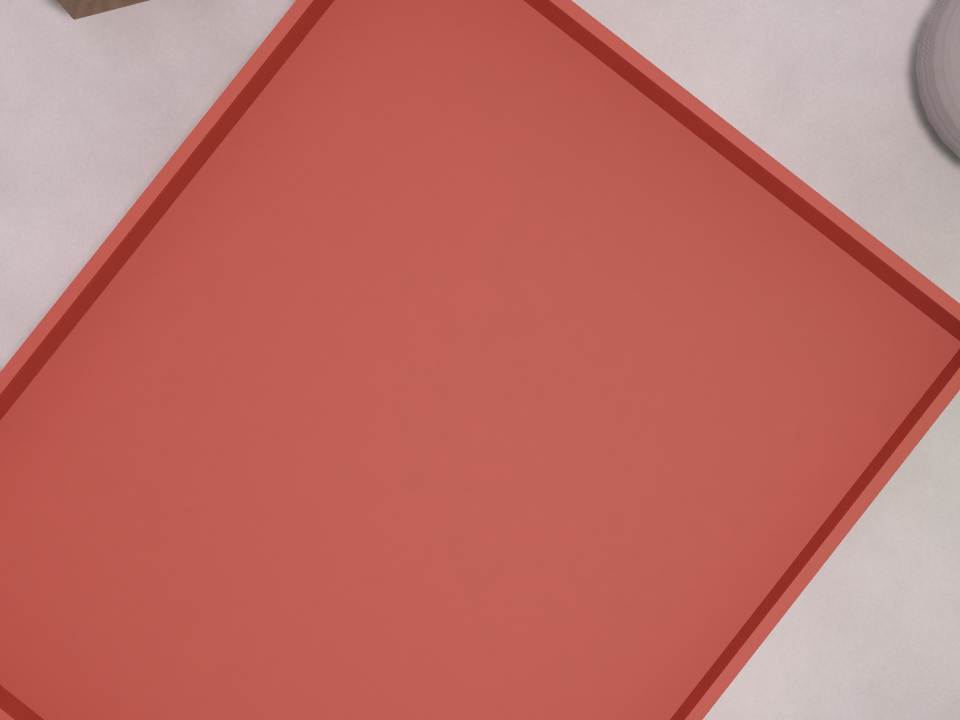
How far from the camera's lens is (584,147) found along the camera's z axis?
2.267 ft

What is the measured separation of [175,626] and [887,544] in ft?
0.59

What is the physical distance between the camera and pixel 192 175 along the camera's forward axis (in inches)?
27.06

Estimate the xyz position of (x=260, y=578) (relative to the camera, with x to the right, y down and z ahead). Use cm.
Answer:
(-5.5, 5.5, 68.6)

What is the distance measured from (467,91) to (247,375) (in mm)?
91

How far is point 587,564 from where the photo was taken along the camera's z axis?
686 millimetres

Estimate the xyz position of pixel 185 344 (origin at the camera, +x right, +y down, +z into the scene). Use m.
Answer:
(-0.074, -0.004, 0.689)

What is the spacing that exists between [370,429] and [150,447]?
55 millimetres

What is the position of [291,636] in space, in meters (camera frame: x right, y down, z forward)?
(-0.047, 0.069, 0.686)

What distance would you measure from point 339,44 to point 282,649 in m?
0.15

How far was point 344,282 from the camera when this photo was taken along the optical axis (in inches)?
27.15

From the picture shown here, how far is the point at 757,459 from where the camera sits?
27.07 inches

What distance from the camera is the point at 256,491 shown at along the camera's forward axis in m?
0.69

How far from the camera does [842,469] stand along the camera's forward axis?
68.7cm

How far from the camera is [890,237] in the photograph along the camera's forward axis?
0.69 metres

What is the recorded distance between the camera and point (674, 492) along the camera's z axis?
68.7 centimetres

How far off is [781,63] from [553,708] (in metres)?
0.17

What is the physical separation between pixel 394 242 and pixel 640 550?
9.9 centimetres
